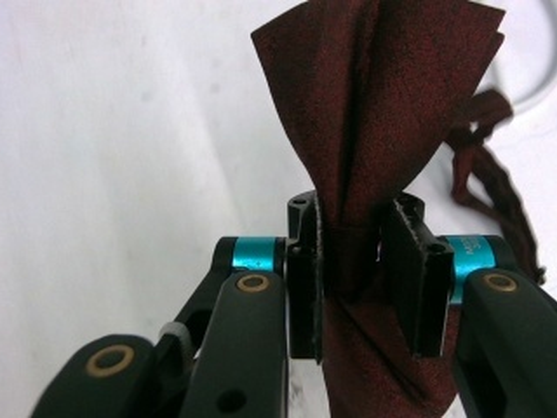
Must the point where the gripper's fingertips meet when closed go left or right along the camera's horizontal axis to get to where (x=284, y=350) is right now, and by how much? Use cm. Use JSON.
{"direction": "left", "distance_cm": 1.8}

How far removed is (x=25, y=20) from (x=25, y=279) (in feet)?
0.421

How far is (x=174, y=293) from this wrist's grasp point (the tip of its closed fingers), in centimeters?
8.5

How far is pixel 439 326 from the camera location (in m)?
0.076

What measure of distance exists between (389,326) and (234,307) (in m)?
0.048

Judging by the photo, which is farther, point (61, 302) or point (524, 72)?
point (524, 72)

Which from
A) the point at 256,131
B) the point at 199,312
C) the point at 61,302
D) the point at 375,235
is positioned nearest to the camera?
the point at 199,312

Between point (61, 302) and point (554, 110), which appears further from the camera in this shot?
point (554, 110)

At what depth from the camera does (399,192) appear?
9.2 centimetres

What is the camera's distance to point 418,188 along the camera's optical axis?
0.179m

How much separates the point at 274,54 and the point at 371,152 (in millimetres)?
31

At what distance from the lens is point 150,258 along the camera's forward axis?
166mm

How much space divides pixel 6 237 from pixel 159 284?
0.216 ft

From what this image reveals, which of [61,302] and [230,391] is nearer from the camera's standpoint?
[230,391]

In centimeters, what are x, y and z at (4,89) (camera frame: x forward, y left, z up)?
(18.6, 12.6, 5.5)

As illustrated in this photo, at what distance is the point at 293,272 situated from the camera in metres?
0.076

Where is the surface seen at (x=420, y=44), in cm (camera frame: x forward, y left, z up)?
(7.7, -3.0, 3.4)

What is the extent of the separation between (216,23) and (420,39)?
153 mm

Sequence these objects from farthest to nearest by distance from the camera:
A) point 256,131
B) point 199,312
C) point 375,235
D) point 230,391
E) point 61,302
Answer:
point 256,131 → point 61,302 → point 375,235 → point 199,312 → point 230,391

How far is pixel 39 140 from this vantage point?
0.179 meters

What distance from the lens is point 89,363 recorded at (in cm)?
5.6

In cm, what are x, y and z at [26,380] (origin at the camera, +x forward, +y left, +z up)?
(15.1, 9.4, -6.5)

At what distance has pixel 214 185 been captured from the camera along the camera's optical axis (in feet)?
0.578

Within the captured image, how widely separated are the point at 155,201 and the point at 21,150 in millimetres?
64

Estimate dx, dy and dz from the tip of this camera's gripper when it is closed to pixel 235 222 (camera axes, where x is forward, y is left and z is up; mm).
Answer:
(60, 38, 1)

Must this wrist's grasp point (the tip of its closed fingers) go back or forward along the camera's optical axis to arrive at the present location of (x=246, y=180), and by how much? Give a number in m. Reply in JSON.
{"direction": "forward", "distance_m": 0.066}

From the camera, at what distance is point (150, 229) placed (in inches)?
6.67
